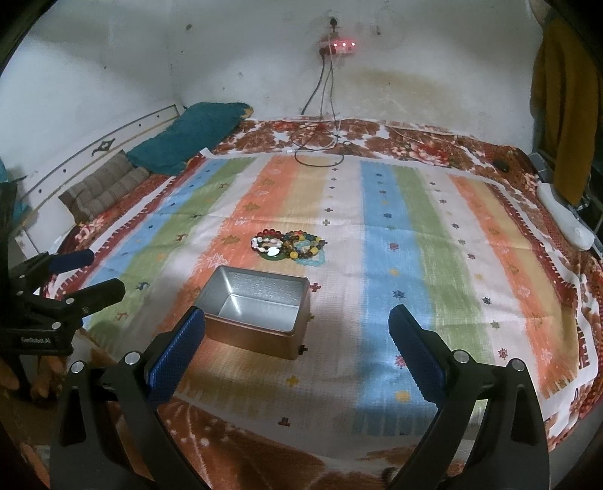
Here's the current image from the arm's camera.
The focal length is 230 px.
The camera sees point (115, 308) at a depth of 12.9 in.
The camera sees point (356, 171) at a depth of 27.4 in.
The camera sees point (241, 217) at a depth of 21.0 in.
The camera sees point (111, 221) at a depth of 21.7 in.
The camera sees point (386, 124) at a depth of 36.6 in.
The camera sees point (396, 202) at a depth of 21.9 in.
